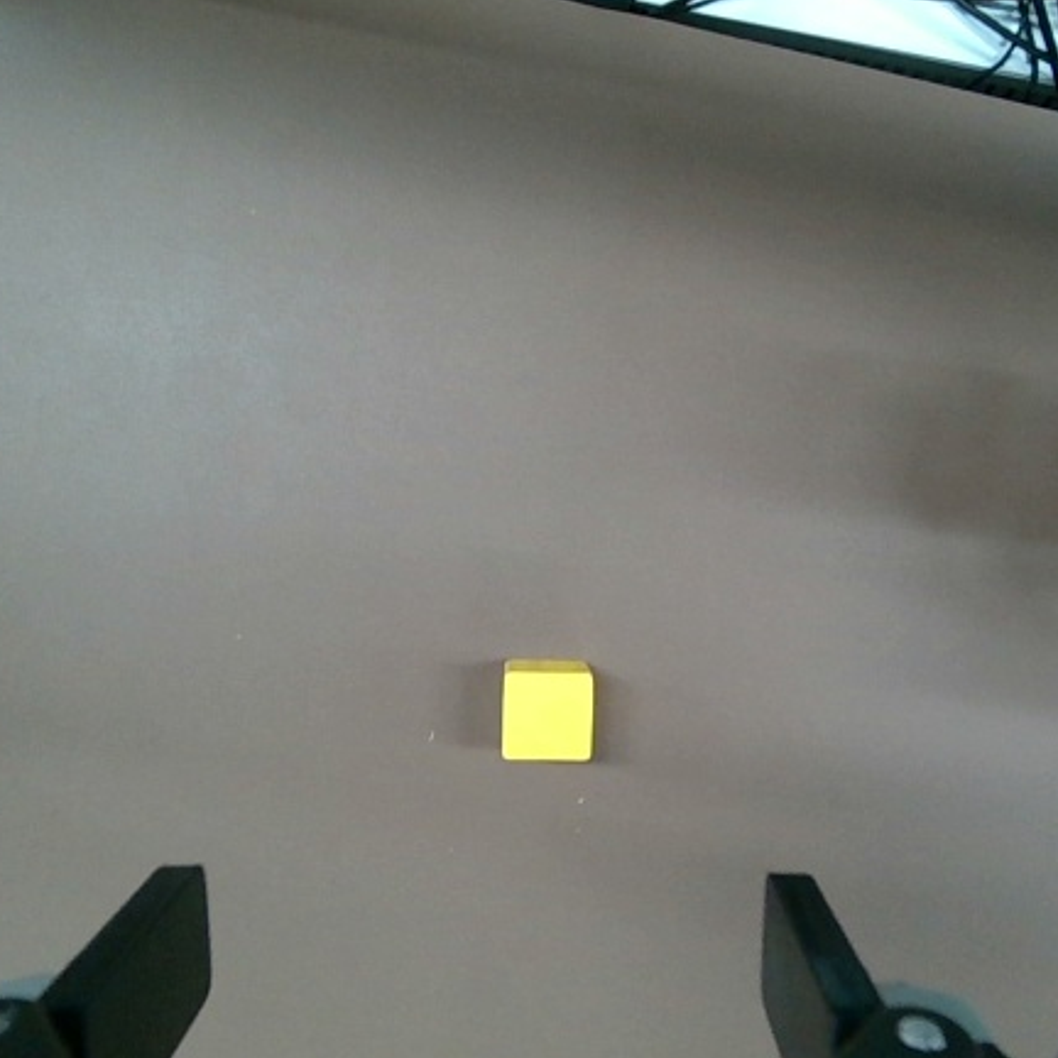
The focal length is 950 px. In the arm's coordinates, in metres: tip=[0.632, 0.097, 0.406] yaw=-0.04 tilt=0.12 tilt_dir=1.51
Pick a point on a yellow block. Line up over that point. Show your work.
Yellow block: pixel (547, 694)
Spot straight below the gripper: (531, 653)
Gap right in the picture ~ 0.010 m
Gap up in the picture ~ -0.018 m
Picture right, in the arm's axes = (cos(yaw), sin(yaw)) = (cos(-0.04), sin(-0.04)) = (0.999, -0.040)
Picture up, in the arm's axes = (-sin(yaw), cos(yaw)) = (0.040, 0.999)
Move = gap right * picture right + gap up * picture up = 0.010 * (0.999, -0.040) + (-0.018) * (0.040, 0.999) = (0.009, -0.018) m
Goal = tip + move = (0.632, 0.097) + (0.009, -0.018) = (0.641, 0.079) m
Distance to move = sqrt(0.009**2 + (-0.018)**2) = 0.02012 m
Lined up before the move (within 0.02 m)? 0.02012 >= 0.02, so no
